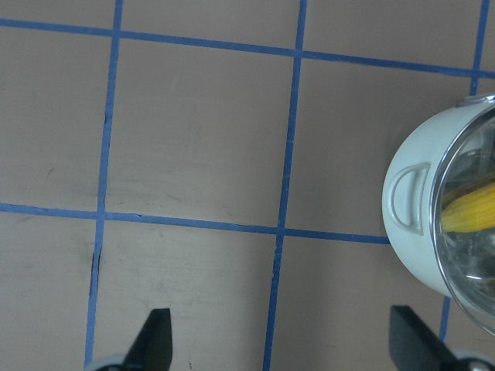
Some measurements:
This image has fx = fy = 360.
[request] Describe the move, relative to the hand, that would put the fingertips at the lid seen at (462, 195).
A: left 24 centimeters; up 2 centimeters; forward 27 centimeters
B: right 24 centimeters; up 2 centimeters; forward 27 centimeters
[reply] B
